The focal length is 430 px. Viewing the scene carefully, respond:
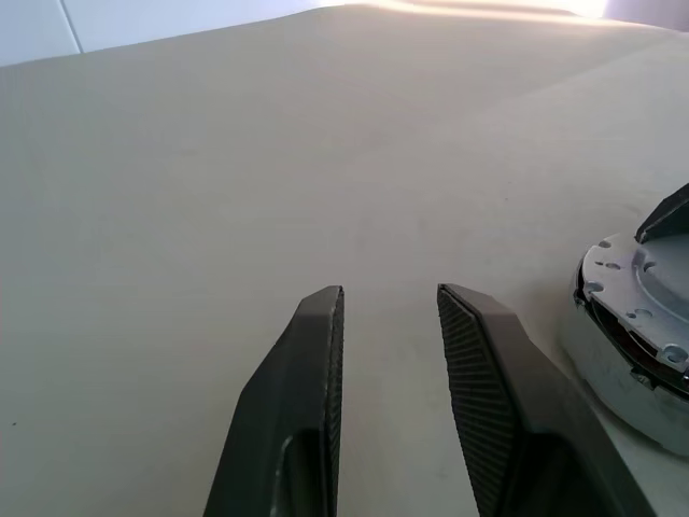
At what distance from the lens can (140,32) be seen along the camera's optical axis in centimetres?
50.5

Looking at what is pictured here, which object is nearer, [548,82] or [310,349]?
[310,349]

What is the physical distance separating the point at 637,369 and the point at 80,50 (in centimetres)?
59.6

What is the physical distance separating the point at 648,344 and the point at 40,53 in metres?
0.598

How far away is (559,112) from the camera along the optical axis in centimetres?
34.6

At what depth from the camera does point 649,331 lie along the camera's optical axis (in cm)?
13.7

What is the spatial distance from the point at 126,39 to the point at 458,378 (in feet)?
1.909

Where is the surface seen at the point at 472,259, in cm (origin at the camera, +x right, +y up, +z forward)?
(6.1, 0.1, 20.5)

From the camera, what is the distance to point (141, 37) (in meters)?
0.508

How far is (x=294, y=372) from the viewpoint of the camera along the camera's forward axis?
6.6 cm

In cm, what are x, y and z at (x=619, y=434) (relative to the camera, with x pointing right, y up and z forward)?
(9.3, -6.0, 14.3)

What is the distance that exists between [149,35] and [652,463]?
611 millimetres

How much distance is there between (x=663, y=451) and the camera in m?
0.139

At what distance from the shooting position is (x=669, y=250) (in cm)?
16.0

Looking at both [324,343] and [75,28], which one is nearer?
[324,343]

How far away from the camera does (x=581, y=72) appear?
1.372 feet
